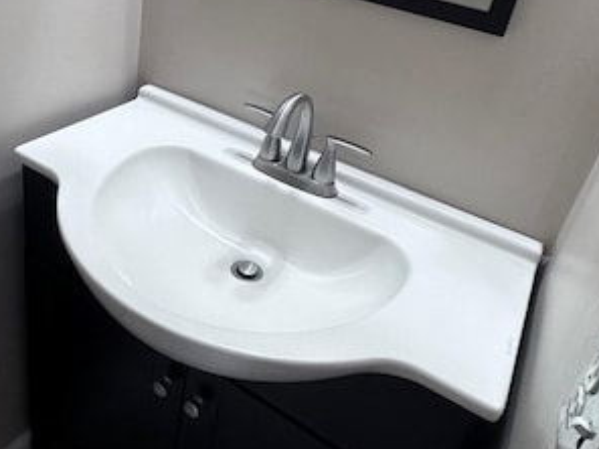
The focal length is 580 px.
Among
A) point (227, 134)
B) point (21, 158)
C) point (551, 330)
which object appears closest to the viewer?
point (551, 330)

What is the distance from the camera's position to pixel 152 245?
3.18 feet

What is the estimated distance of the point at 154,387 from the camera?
995 mm

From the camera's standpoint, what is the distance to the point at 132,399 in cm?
105

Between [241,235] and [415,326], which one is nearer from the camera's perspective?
[415,326]

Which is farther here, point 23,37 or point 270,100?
point 270,100

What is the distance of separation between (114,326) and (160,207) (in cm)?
22

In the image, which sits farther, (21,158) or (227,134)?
(227,134)

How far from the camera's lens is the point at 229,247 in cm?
103

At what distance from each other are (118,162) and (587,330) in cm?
70

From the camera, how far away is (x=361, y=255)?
3.16 feet

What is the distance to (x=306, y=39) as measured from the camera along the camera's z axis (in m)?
0.98

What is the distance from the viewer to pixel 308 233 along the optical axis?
3.27ft

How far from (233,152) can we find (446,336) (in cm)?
48

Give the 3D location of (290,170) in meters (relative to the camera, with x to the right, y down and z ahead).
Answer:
(-0.02, -0.10, 0.99)

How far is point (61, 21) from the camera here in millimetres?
925

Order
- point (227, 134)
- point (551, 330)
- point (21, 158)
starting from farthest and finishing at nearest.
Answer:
1. point (227, 134)
2. point (21, 158)
3. point (551, 330)

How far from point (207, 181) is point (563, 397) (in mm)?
656

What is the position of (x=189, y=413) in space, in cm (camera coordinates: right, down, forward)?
(-18, 30, 98)

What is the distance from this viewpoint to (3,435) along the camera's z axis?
130 centimetres

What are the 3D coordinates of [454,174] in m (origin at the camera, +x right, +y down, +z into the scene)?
(0.25, -0.09, 0.98)

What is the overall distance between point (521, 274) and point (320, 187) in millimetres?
325

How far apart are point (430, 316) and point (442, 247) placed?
166 millimetres
